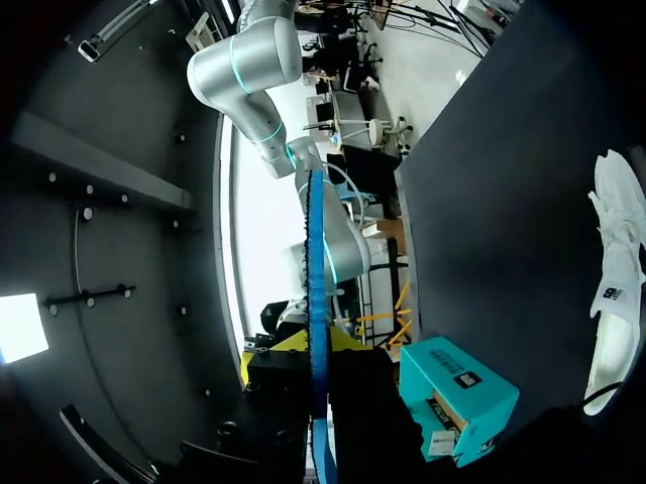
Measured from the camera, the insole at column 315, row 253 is 8 cm away.
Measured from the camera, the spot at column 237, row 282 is 313 cm away.
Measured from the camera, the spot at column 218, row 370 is 278 cm away.
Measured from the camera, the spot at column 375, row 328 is 312 cm away.
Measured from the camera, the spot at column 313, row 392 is 7 cm away.
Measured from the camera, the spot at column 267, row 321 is 209 cm away.
